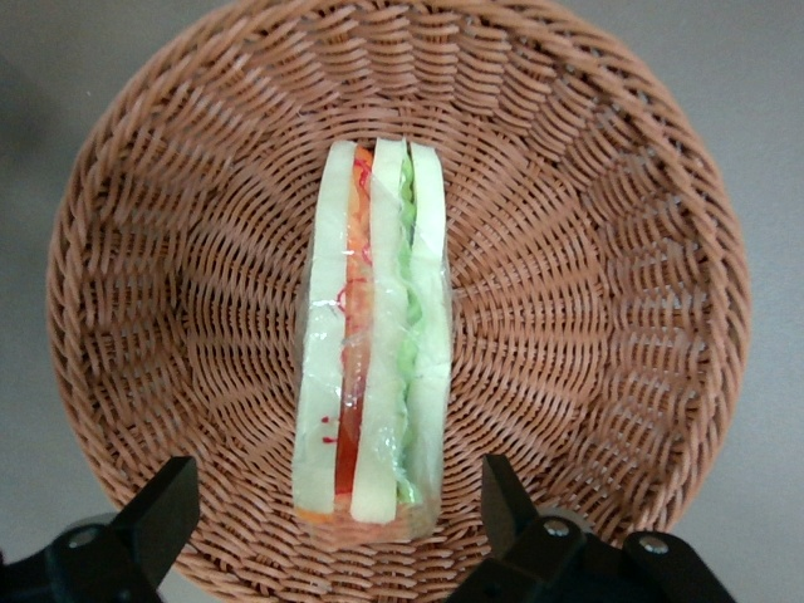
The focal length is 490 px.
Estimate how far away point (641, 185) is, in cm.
19.7
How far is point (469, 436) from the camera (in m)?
0.253
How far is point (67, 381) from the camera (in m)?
0.218
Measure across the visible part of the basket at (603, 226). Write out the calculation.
Physical size ≈ 28.9 cm
Opposite edges: (48, 301), (749, 301)
Size in pixels = 749 − 48 = 701 px
